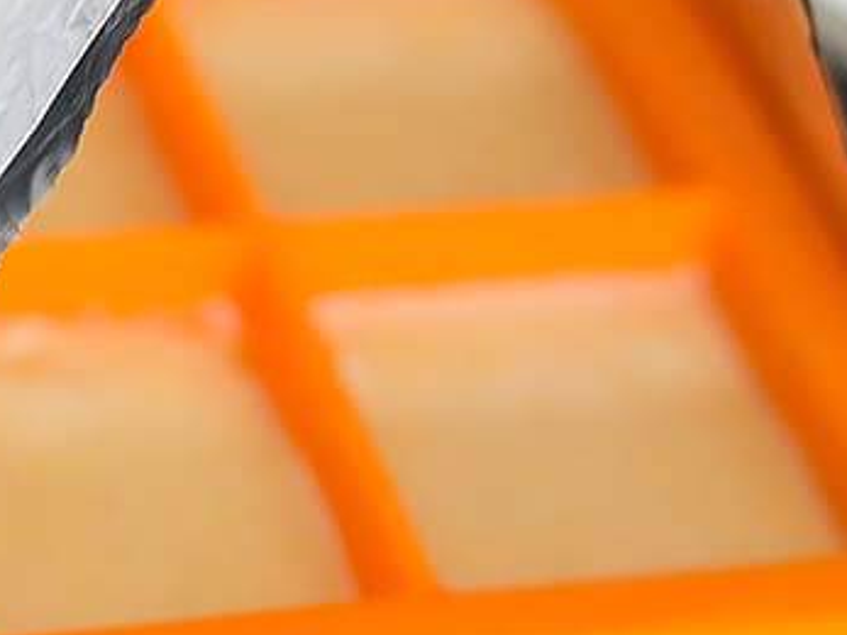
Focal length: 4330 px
The estimate for the length of the pale yellow batter at (577,431) is 0.056 meters.
The pale yellow batter at (577,431) appears at a camera distance of 0.476 meters.
